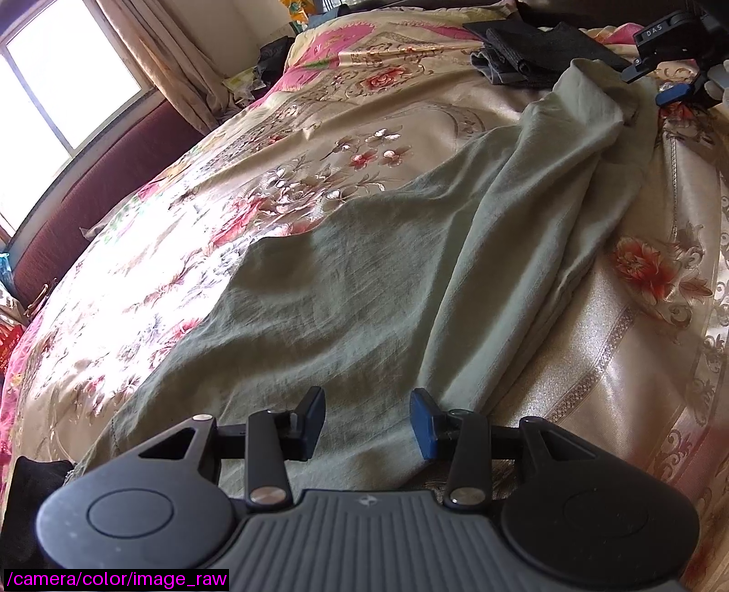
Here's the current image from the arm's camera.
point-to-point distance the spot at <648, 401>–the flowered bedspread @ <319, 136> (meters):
0.538
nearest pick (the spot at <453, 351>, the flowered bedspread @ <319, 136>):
spot at <453, 351>
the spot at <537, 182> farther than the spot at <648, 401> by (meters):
0.102
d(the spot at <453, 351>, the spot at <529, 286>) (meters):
0.054
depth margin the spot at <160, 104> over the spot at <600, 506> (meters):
1.499
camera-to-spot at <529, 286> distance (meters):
0.166
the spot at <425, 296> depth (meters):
0.207
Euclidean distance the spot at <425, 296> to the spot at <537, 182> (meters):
0.113
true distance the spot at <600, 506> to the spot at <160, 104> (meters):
2.446
